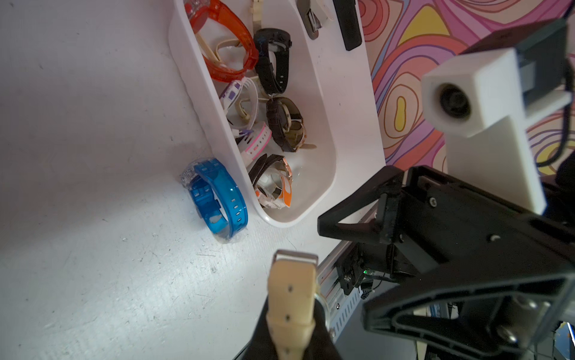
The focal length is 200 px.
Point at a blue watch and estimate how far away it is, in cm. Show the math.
Position in the image: (212, 180)
Edge pixels: (199, 162), (235, 233)
Size in the image = √((235 − 199)² + (233 − 162)²) = 80 px
Actual size ≈ 6.9 cm
Distance = focal length × actual size ÷ size in the image = 200 × 6.9 ÷ 80 = 17.2 cm
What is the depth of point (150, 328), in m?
0.18
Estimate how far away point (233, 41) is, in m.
0.24
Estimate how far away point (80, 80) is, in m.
0.16
